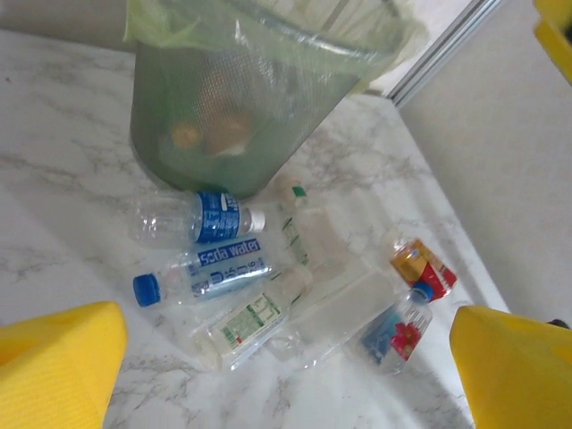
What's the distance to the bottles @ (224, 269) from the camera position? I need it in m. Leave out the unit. 0.381
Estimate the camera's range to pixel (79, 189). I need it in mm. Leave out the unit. 408
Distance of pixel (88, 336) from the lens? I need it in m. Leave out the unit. 0.080
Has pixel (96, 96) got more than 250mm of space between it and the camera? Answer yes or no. yes
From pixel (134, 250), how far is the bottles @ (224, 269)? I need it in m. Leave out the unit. 0.112
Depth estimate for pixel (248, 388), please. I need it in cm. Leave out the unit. 38.4
